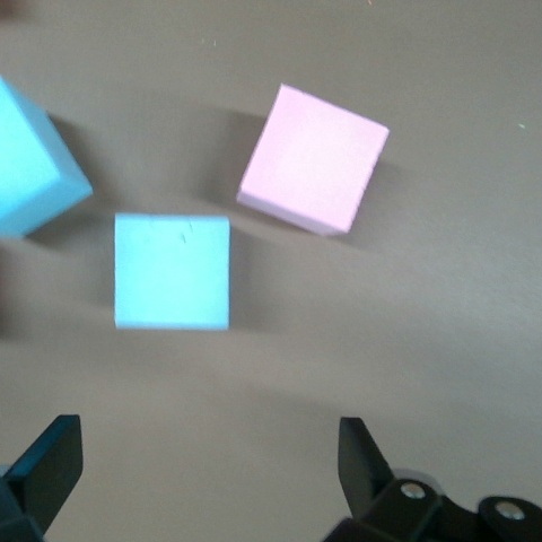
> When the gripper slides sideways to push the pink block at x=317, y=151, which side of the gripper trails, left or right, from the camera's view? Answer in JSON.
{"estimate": "left"}
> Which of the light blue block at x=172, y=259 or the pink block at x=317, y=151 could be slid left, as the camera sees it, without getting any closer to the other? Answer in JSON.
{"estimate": "the light blue block"}
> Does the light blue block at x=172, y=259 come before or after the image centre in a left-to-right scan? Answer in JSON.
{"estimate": "before"}
